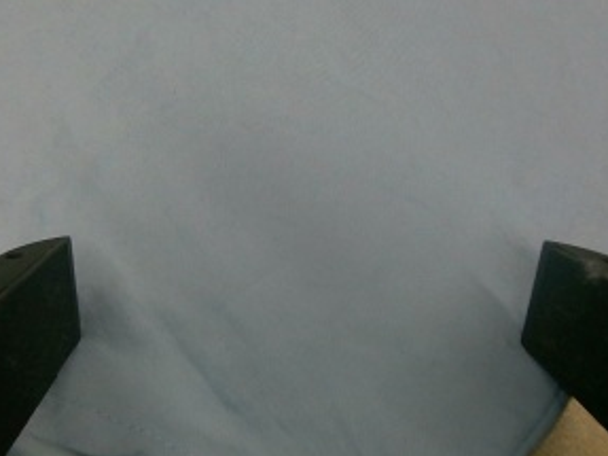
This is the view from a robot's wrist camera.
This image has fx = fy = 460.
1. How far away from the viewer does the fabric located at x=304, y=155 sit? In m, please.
It's 0.14 m away.
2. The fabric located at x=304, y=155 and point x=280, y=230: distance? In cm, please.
They're about 3 cm apart.
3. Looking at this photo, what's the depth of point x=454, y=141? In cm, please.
I'd estimate 14 cm.
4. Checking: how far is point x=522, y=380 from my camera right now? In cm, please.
11 cm or so.
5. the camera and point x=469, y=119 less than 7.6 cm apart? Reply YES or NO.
NO.
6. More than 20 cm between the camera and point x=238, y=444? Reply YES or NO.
NO.
